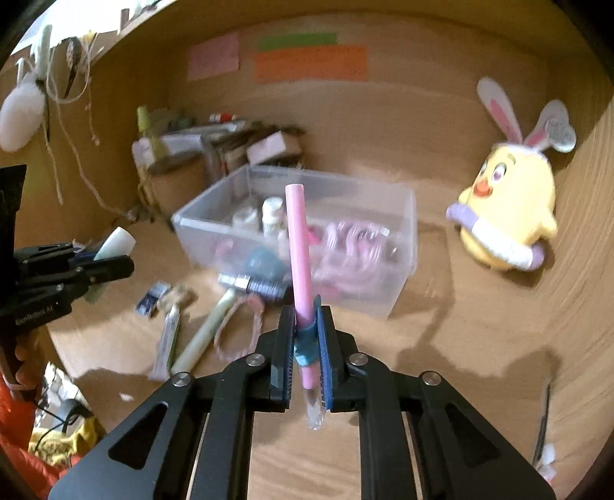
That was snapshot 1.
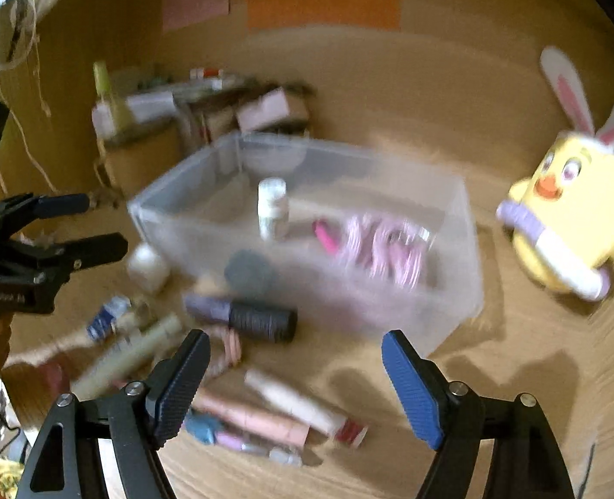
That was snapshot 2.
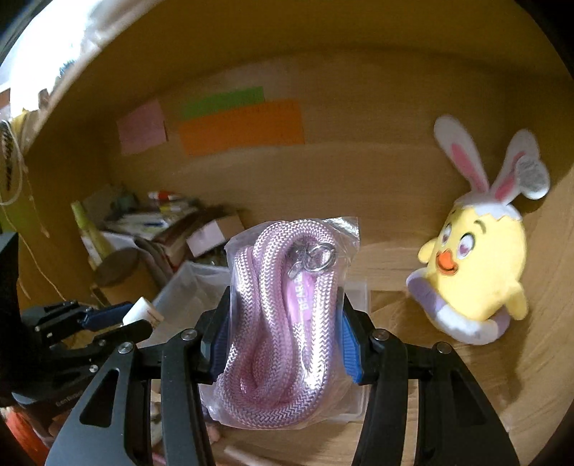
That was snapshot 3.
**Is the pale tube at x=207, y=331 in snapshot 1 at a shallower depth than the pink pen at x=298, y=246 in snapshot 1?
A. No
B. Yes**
A

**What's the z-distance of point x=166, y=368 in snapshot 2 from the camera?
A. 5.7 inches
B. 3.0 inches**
B

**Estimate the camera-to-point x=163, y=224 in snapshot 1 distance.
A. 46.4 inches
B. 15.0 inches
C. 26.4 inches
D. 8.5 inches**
B

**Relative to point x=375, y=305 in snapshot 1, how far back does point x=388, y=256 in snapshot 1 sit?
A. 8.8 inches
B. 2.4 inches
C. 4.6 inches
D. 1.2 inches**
B

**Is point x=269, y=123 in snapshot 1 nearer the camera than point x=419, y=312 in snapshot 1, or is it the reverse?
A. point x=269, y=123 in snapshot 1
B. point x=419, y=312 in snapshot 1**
B

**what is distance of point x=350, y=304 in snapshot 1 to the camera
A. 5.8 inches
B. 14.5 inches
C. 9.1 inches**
C

